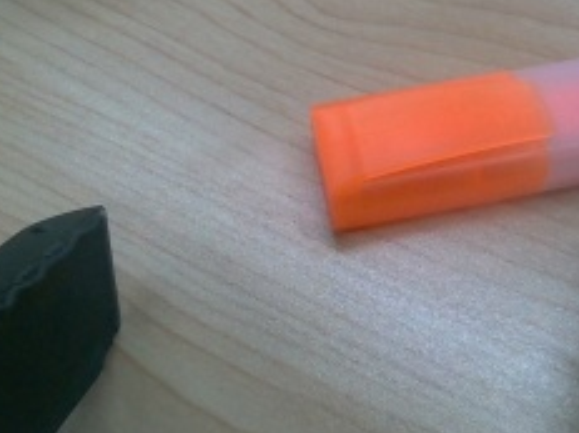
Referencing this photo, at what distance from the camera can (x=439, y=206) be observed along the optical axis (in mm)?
99

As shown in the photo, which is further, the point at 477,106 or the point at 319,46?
the point at 319,46

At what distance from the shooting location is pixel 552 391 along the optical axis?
89mm

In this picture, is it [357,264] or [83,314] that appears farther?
[357,264]

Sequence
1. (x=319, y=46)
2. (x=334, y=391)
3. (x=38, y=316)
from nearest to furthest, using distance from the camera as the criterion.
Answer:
1. (x=38, y=316)
2. (x=334, y=391)
3. (x=319, y=46)

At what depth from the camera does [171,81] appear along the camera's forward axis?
0.121 metres

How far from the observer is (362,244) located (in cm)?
10.2

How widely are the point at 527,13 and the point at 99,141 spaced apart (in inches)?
3.97

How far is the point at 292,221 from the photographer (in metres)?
0.105

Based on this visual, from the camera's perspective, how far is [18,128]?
119 mm

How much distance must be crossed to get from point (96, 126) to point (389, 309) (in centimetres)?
7.1

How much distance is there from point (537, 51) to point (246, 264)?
0.263 feet

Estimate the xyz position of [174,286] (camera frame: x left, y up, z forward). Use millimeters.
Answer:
(21, -13, 102)

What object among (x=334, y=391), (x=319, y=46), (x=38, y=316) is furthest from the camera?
(x=319, y=46)

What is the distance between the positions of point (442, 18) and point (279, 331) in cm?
8.1

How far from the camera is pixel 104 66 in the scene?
12.4cm

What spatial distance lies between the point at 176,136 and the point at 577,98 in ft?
0.259

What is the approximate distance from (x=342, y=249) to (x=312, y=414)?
0.029 meters

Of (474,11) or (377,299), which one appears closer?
(377,299)

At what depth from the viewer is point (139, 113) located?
118 millimetres

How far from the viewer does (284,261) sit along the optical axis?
0.102 meters

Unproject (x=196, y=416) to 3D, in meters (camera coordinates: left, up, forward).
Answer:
(0.015, -0.033, 0.092)

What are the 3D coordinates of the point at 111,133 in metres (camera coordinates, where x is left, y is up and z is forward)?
(0.037, 0.017, 0.116)
